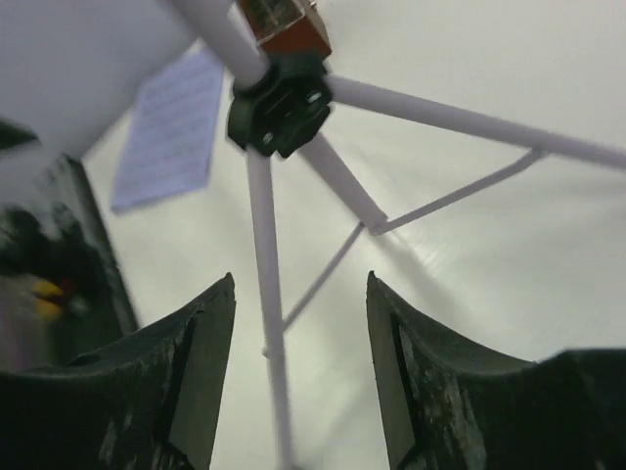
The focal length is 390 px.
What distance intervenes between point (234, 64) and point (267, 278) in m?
0.120

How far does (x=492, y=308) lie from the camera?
32.9 centimetres

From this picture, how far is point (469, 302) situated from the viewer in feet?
1.110

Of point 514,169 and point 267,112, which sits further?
point 514,169

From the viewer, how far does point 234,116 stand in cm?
18.5

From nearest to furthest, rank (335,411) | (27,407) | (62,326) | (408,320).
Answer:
(27,407) < (408,320) < (335,411) < (62,326)

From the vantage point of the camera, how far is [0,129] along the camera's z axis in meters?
0.386

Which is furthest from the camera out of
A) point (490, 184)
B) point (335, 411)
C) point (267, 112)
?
point (490, 184)

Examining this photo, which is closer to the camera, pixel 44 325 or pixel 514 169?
pixel 514 169

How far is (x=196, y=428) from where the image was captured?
0.100 m

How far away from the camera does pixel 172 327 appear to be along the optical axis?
0.096m

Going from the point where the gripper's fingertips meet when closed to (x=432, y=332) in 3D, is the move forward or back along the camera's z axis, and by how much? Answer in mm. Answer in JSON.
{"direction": "back", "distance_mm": 58}

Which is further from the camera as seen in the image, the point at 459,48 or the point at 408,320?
the point at 459,48

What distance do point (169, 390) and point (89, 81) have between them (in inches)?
32.33

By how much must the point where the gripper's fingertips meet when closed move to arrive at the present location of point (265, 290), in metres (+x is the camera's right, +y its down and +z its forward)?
(-0.025, 0.013, 0.088)

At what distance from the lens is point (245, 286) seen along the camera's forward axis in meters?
0.438

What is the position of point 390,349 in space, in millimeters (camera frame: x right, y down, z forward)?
(20, 30, 103)

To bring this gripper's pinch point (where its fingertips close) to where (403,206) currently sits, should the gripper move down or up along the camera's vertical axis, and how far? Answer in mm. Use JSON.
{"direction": "up", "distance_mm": 52}

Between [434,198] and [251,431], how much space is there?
29.2cm

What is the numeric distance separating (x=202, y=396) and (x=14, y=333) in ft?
2.062

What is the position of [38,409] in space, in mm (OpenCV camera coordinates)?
(-35, 22, 48)

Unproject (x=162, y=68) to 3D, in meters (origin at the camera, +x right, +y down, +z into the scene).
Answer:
(-0.282, -0.311, 0.702)

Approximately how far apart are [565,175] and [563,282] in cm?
10.2

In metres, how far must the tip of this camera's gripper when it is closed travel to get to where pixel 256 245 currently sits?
0.082

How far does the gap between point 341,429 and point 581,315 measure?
220 mm

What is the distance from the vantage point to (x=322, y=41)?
521 mm

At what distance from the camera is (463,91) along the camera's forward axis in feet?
1.404
